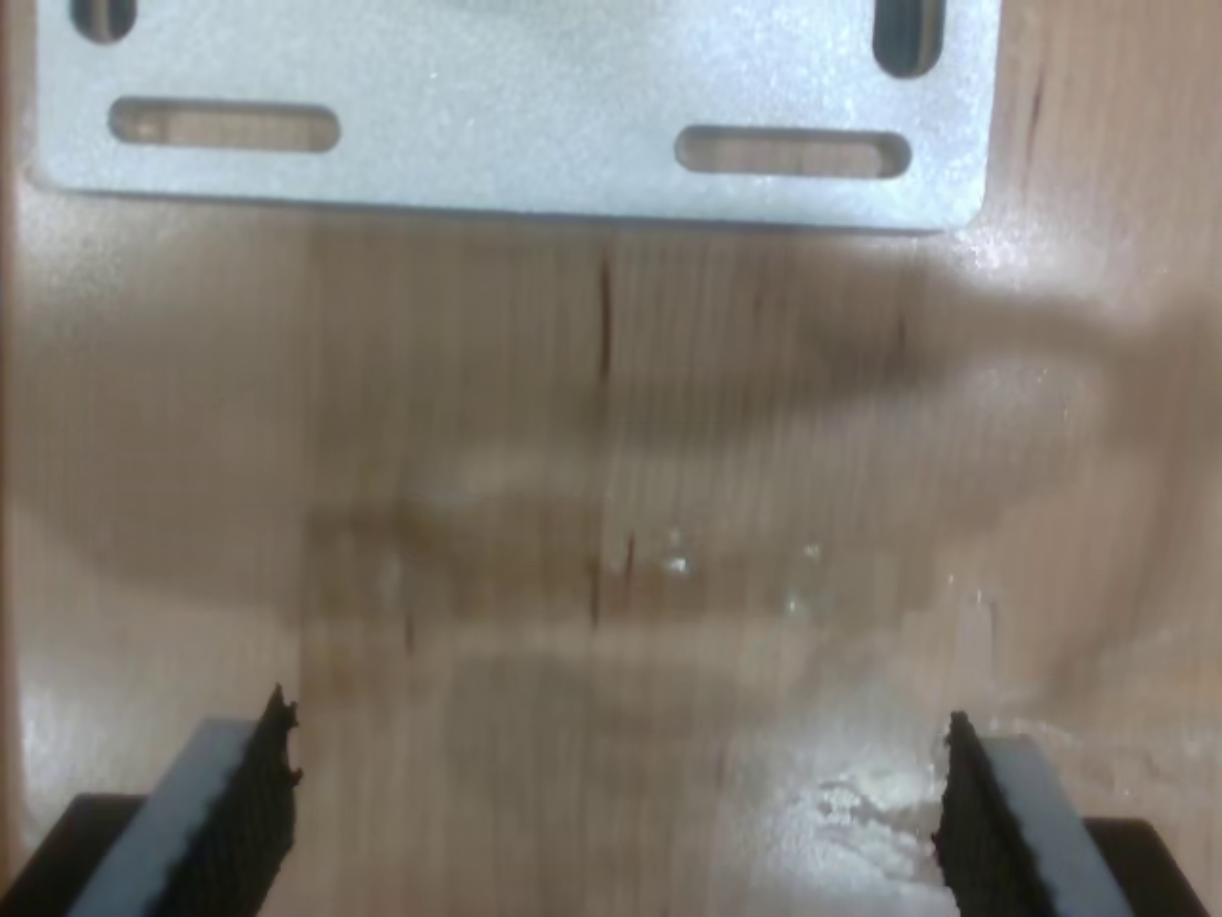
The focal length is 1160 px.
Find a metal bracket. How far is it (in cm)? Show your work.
Location: (518, 113)
Endpoints: (37, 116), (990, 116)
Size in pixels = 990 − 37 = 953 px
Actual size ≈ 12.2 cm
Distance = focal length × actual size ÷ size in pixels = 1160 × 12.2 ÷ 953 = 14.8 cm
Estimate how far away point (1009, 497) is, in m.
0.162
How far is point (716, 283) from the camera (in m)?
0.157
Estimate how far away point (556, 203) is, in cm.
15.2
